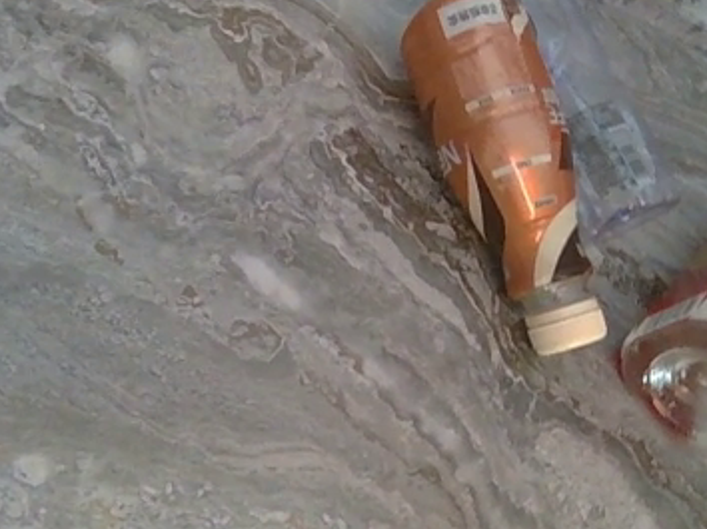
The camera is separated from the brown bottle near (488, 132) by 0.342 m.
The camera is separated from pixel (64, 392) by 0.249 m.
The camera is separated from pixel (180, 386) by 0.270 m.
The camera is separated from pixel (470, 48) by 0.344 m.
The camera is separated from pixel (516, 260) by 0.349 m.
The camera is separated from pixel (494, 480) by 0.322 m.
